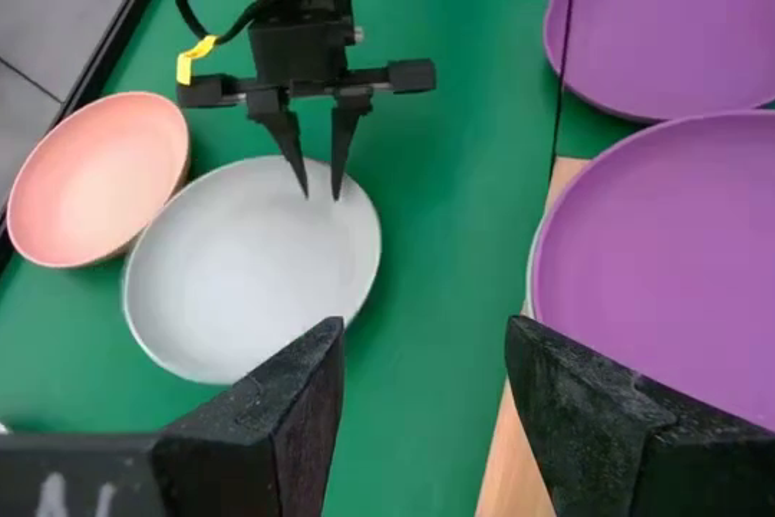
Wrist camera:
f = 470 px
Query: Tool tip moves 10 inches along its heading. Still short of the magenta plate at (686, 270) afterwards? True or false?
Result: false
Query: Tool tip moves 5 inches along its heading. Still short of the white plate at (253, 263) afterwards? True or false?
Result: true
Query: how far left-right is the white plate at (253, 263) relative to the hand
In inches, please.
Result: It comes to 4.6 inches left.
